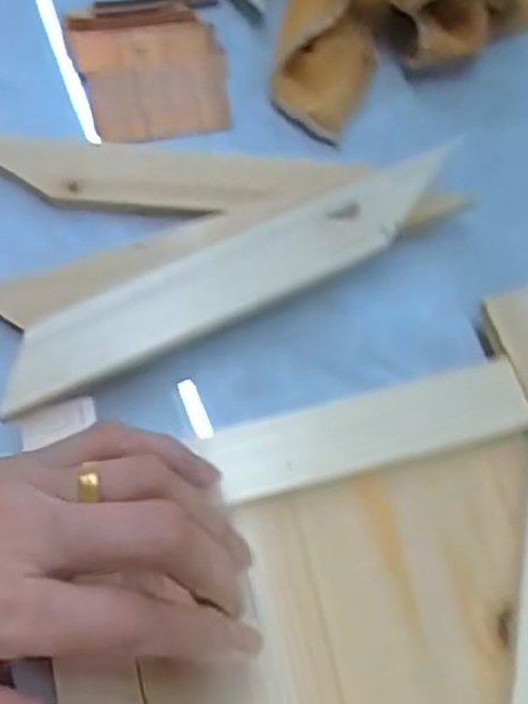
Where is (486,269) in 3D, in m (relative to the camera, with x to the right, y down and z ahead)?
(0.090, -0.033, 0.319)

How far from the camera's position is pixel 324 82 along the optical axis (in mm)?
345

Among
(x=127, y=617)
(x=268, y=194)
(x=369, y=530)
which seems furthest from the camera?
(x=268, y=194)

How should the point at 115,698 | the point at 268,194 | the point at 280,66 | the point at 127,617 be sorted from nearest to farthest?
the point at 127,617
the point at 115,698
the point at 268,194
the point at 280,66

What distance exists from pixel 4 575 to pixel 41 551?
0.038 feet

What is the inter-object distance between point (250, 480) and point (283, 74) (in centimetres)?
18.0

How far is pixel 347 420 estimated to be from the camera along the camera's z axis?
27.8 centimetres

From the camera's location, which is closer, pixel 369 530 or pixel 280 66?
pixel 369 530

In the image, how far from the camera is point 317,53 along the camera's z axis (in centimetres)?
34.4

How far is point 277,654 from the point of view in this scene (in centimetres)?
24.6

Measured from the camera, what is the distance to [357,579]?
264mm

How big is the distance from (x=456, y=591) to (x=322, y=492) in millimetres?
59

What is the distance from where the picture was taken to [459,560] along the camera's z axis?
0.269 m

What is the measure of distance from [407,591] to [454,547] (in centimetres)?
2.3

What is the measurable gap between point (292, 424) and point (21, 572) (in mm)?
114

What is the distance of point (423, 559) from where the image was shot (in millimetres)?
269

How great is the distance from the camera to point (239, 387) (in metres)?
0.299

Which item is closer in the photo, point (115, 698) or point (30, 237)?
point (115, 698)

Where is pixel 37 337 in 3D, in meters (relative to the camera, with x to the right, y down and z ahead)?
(-0.082, -0.005, 0.275)

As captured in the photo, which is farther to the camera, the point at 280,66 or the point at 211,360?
the point at 280,66

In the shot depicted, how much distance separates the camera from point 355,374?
1.009 feet

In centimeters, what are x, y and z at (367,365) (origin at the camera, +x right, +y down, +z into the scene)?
(4.1, 0.6, 30.8)

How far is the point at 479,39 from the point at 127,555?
0.895 ft
